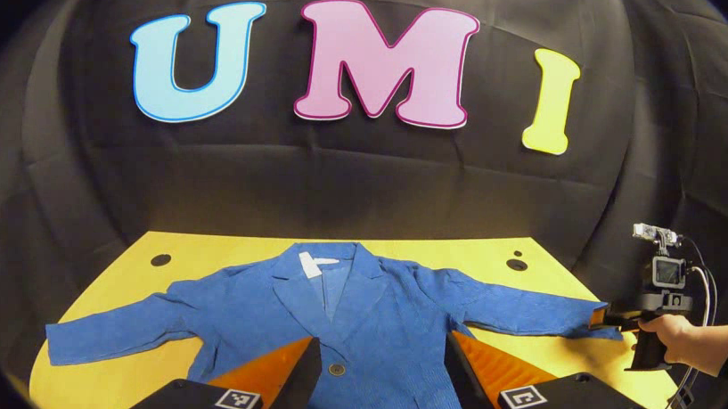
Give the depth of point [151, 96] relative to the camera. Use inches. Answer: Its depth is about 18.8 inches.
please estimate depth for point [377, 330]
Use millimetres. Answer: I'd say 413 millimetres.
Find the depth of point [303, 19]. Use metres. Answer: Maybe 0.445 metres.
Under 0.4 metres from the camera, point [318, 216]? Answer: no
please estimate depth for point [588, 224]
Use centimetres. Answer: It's roughly 72.9 centimetres from the lens.
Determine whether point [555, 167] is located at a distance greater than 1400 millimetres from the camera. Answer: no
